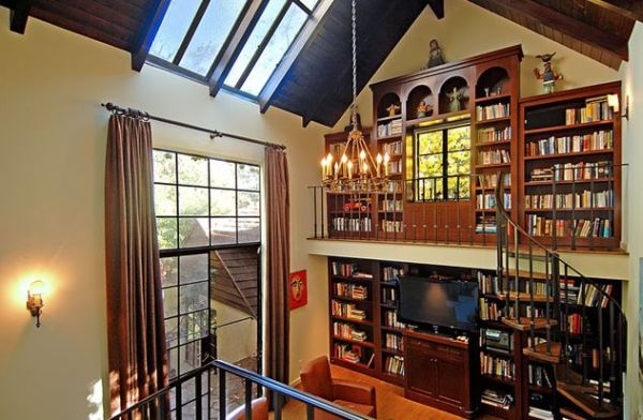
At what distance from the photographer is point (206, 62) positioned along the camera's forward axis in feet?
14.5

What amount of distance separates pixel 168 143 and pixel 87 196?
3.49ft

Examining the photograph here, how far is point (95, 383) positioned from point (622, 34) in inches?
232

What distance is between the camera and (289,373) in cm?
549

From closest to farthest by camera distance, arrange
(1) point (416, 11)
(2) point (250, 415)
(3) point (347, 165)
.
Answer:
(2) point (250, 415), (3) point (347, 165), (1) point (416, 11)

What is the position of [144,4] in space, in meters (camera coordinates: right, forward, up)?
(-1.78, 3.51, 2.06)

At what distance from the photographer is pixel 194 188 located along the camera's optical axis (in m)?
4.45

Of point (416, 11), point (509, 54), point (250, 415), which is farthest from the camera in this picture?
point (416, 11)

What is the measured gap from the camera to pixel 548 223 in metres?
4.47

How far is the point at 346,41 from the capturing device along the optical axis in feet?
17.6

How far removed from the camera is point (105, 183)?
11.5 feet

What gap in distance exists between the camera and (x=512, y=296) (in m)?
3.33

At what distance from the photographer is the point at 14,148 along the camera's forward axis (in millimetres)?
2996

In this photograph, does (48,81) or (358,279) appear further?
(358,279)

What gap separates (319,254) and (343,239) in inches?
22.6

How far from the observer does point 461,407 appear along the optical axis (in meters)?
4.76

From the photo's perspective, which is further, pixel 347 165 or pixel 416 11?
pixel 416 11

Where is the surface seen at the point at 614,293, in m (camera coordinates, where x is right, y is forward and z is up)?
(3.42, 4.08, -0.97)

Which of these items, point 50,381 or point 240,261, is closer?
point 50,381

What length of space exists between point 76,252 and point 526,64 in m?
5.95

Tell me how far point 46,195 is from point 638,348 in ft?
16.7

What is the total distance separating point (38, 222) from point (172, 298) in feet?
5.20

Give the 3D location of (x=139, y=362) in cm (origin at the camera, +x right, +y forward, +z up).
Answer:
(-186, 358, -156)
